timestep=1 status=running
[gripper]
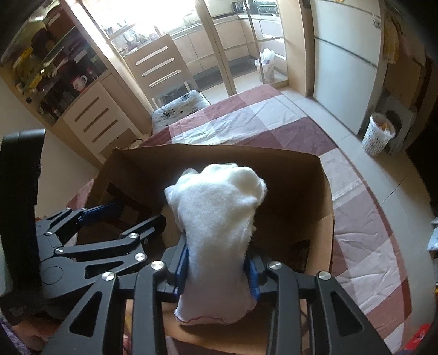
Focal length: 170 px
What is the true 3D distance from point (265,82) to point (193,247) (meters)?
1.909 m
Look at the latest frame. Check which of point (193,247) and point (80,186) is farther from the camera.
point (80,186)
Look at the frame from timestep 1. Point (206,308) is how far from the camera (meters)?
0.089 m
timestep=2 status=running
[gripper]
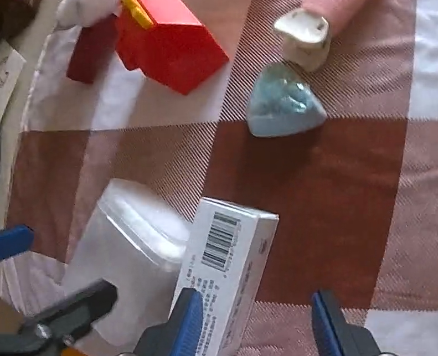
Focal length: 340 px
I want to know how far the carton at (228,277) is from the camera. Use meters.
0.151 m
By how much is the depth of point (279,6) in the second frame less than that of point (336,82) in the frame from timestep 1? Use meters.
0.653 m
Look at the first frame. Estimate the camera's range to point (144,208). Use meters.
0.247 m
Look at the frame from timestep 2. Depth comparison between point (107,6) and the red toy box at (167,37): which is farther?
point (107,6)
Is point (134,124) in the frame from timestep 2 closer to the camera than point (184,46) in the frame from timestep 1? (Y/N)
Y
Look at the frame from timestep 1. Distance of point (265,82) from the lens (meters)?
1.489 m
